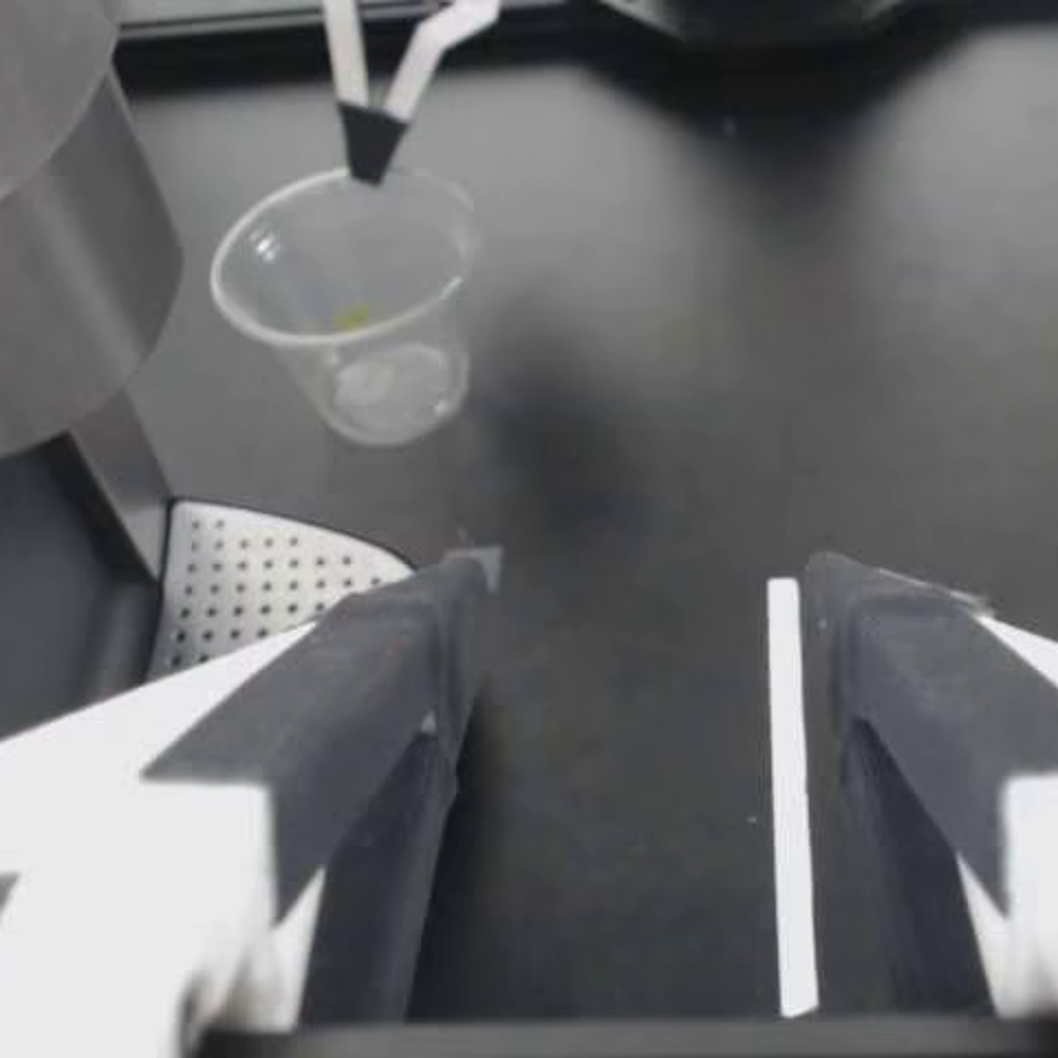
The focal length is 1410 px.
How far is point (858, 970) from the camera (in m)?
0.382
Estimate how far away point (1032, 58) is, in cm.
62.0
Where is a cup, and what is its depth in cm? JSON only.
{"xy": [353, 298], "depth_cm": 53.9}
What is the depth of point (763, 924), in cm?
39.3
